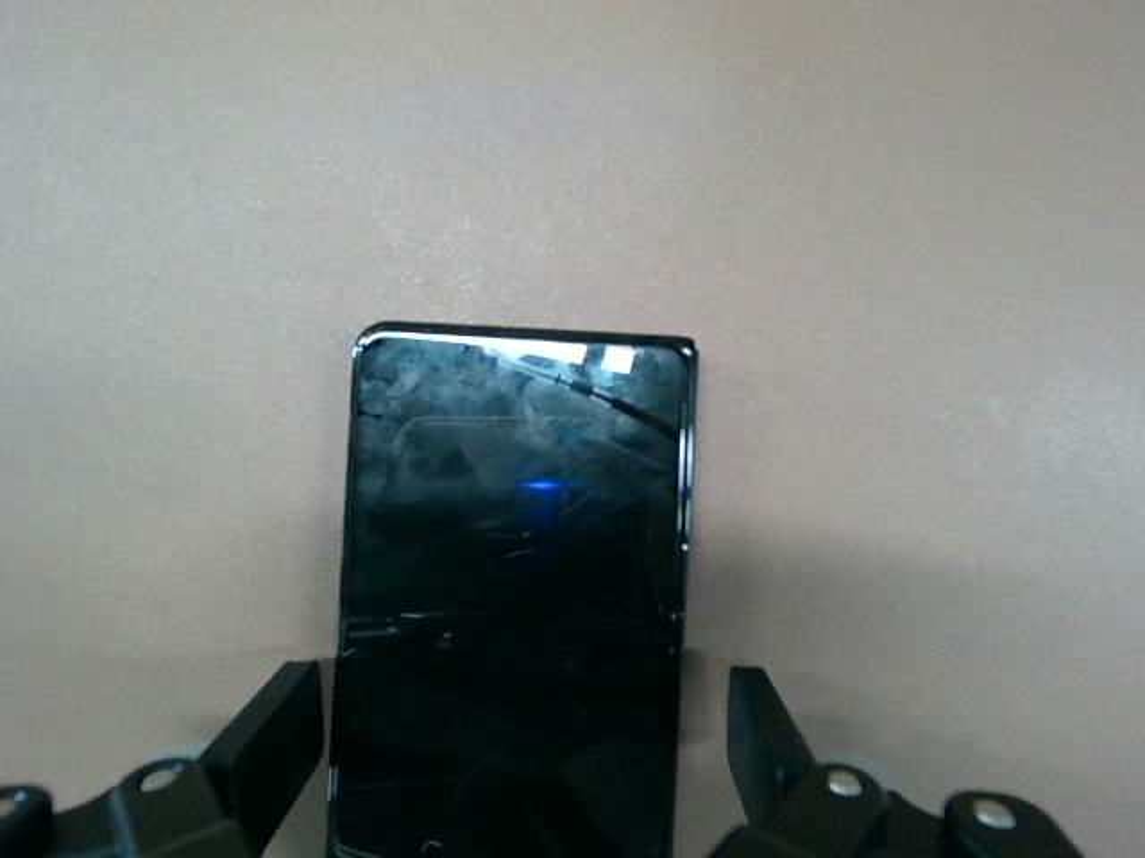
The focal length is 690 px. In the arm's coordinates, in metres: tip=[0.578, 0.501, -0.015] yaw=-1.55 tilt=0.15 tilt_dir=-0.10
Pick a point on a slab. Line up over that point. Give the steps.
Slab: pixel (516, 610)
Spot straight below the gripper: (531, 683)
Gap right in the picture ~ -0.003 m
Gap up in the picture ~ 0.022 m
Picture right, in the arm's axes = (cos(yaw), sin(yaw)) = (cos(-1.55), sin(-1.55)) = (0.021, -1.000)
Picture up, in the arm's axes = (-sin(yaw), cos(yaw)) = (1.000, 0.021)
Move = gap right * picture right + gap up * picture up = -0.003 * (0.021, -1.000) + 0.022 * (1.000, 0.021) = (0.022, 0.003) m
Target = tip + move = (0.578, 0.501) + (0.022, 0.003) = (0.600, 0.504) m
Length of the move = sqrt(0.022**2 + 0.003**2) = 0.022 m
Already lined up (within 0.02 m)? 0.022 >= 0.02, so no
